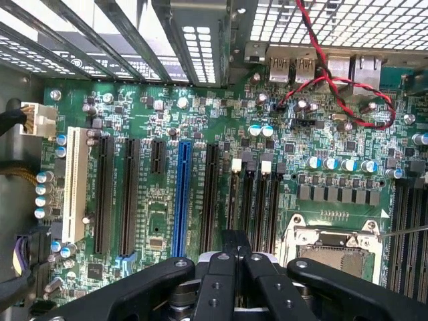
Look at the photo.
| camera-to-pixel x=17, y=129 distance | 19.1 centimeters |
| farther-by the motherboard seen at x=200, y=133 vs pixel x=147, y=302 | 11.2 centimeters |
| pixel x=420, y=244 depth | 19.7 centimeters |
